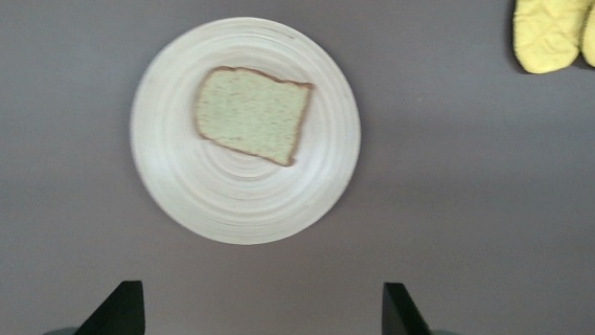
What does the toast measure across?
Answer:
15.1 centimetres
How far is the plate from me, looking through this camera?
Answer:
55.9 centimetres
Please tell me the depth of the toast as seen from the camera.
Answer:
53.7 centimetres
